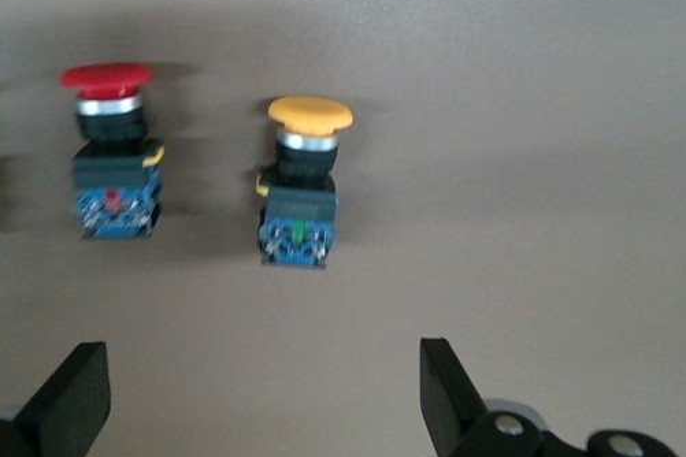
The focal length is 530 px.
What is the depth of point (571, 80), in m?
0.272
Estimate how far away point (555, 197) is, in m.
0.290
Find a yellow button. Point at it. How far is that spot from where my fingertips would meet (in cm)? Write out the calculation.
Where the fingertips would meet: at (264, 349), depth ≈ 16.4 cm
Yellow button: at (303, 114), depth ≈ 23.8 cm
Ahead = object depth - fingertip depth = 23.8 - 16.4 = 7.4 cm
Right of the fingertips ≈ 1.3 cm
Down from the fingertips ≈ -7.9 cm
Straight-line distance = √(ahead² + right² + down²) = √(7.4² + 1.3² + (-7.9)²) = 10.9 cm
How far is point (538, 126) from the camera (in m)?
0.278
